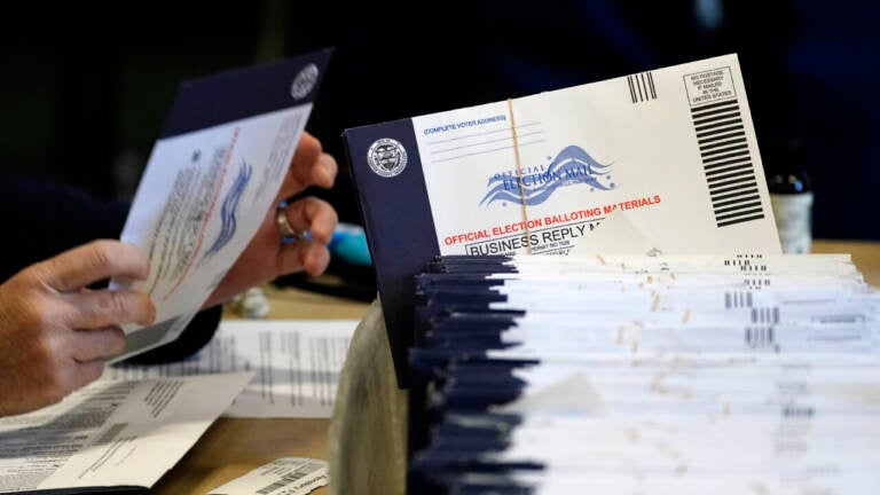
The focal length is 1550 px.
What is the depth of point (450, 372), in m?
0.736
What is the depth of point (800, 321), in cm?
77.3
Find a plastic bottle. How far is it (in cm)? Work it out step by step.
Location: (791, 196)
Endpoints: (784, 141), (798, 252)
Apparent size = √((798 − 784)² + (252 − 141)²) = 112 px
Actual size ≈ 9.0 cm
Depth = focal length × actual size ÷ apparent size = 1550 × 9.0 ÷ 112 = 124.6 cm
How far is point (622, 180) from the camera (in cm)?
87.1
